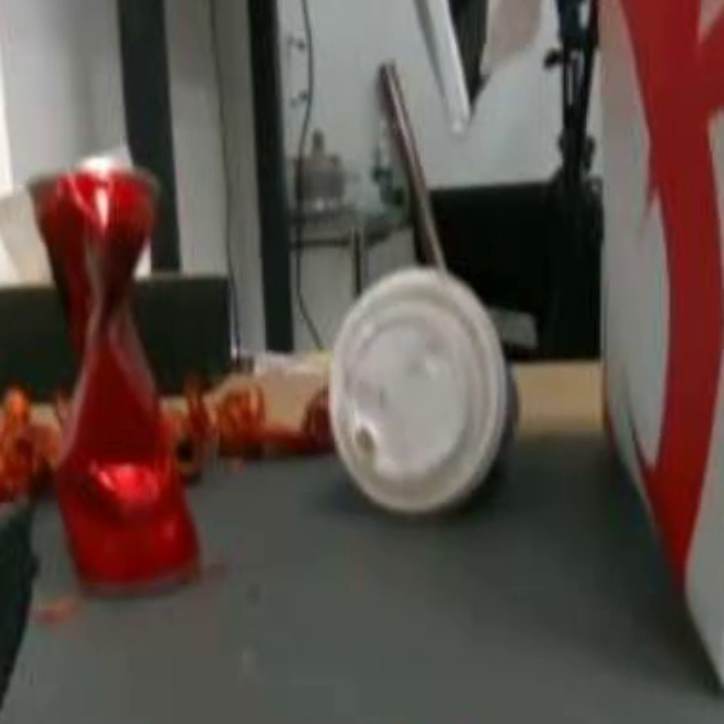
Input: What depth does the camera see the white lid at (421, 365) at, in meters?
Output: Estimated at 0.448 m.
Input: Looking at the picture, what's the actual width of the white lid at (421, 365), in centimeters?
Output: Probably around 8.8 cm.
